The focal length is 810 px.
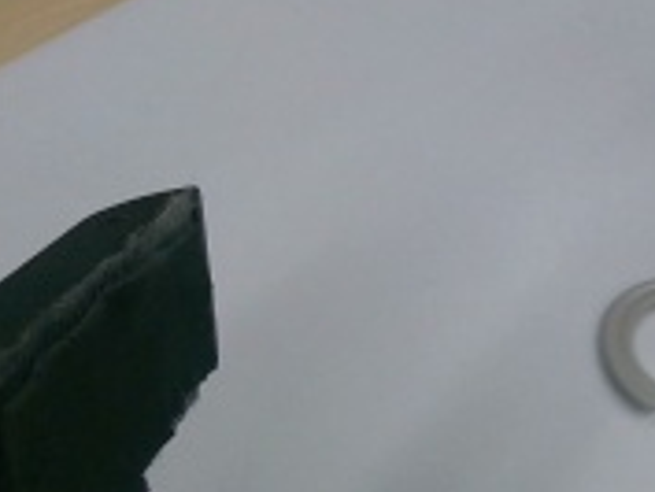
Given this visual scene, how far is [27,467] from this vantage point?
0.068 meters

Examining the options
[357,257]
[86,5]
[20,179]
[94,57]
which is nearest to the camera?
[357,257]

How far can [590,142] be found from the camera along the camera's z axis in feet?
1.189

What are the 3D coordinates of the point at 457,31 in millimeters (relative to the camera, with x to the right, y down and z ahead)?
(68, -113, 414)

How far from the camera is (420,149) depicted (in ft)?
1.197

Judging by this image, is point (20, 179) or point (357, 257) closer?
point (357, 257)

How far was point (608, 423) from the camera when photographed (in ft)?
0.920

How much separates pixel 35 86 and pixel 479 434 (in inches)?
10.18

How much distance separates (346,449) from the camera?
0.285m

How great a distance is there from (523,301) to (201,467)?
0.423 feet

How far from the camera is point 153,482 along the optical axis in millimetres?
284

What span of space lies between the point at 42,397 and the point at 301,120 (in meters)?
0.319

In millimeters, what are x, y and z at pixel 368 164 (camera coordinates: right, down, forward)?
(19, -36, 362)

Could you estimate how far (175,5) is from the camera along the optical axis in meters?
0.431

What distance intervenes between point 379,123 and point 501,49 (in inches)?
3.28

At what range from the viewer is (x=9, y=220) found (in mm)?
353

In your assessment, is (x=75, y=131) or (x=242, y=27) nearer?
(x=75, y=131)

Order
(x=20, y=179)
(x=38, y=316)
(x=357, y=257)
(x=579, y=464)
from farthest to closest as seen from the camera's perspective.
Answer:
(x=20, y=179) → (x=357, y=257) → (x=579, y=464) → (x=38, y=316)

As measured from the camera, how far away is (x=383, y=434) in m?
0.287

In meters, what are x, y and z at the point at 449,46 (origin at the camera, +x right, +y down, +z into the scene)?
(0.063, -0.103, 0.407)

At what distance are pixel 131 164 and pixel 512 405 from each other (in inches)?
7.56

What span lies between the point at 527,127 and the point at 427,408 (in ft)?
0.492
